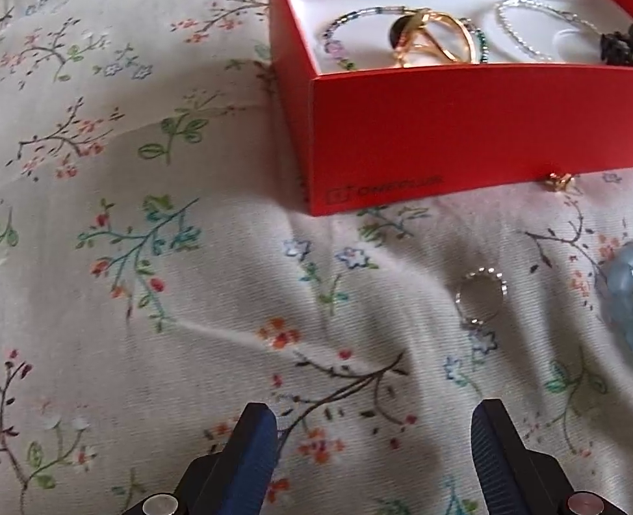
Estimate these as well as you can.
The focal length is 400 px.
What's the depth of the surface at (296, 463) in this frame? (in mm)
about 119 millimeters
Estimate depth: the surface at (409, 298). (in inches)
about 5.7 inches
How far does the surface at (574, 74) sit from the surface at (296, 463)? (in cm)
about 14.3 centimeters
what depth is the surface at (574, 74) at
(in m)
about 0.128 meters
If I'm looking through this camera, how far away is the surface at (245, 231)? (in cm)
about 15.4 centimeters
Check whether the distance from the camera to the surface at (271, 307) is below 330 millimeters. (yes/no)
yes
